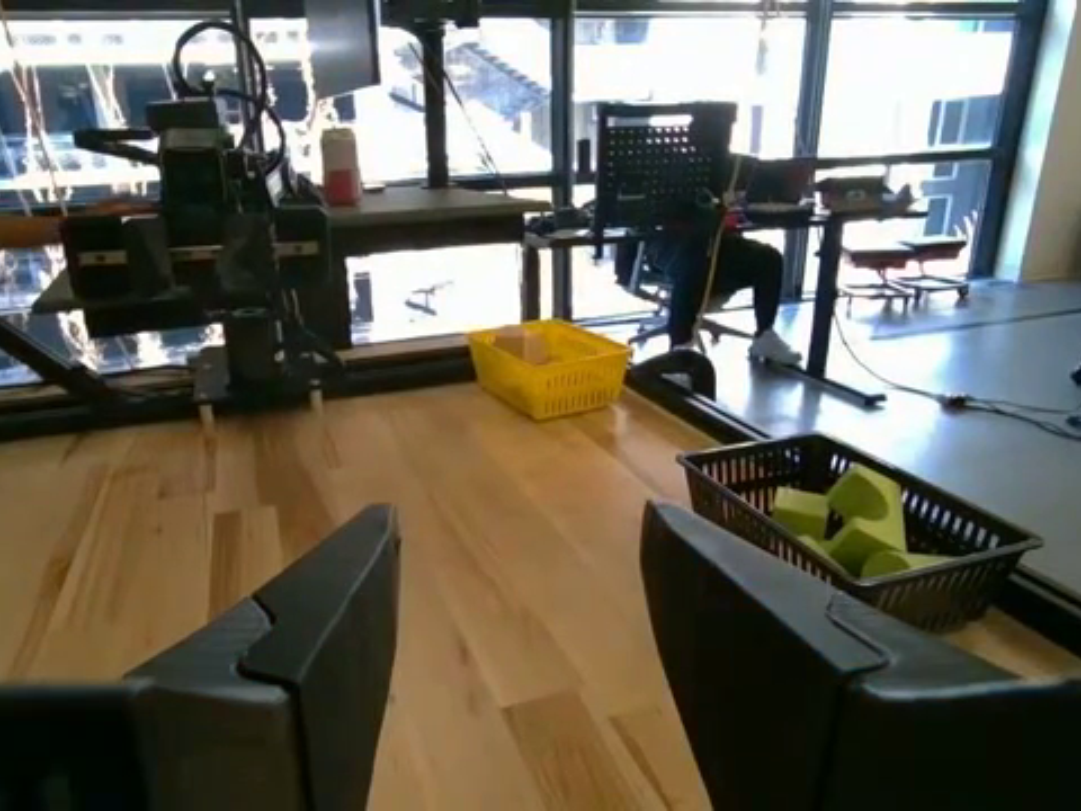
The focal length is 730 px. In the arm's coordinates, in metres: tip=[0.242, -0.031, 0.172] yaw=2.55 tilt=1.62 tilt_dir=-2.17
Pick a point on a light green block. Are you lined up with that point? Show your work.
Light green block: pixel (798, 508)
Going straight down, the gripper lands: below the image
Error right in the image ≈ 0.184 m
Error up in the image ≈ 0.297 m
Image right, in the arm's axes = (cos(yaw), sin(yaw)) = (cos(2.55), sin(2.55)) = (-0.830, 0.558)
Image up, in the arm's axes = (-sin(yaw), cos(yaw)) = (-0.558, -0.830)
Move = error right · image right + error up · image up = 0.184 · (-0.830, 0.558) + 0.297 · (-0.558, -0.830) = (-0.318, -0.144) m
Target = tip + move = (0.242, -0.031) + (-0.318, -0.144) = (-0.076, -0.175) m
Distance to move = √((-0.318)² + (-0.144)²) = 0.349 m
Lined up (within 0.02 m)? 0.349 ≥ 0.02, so no
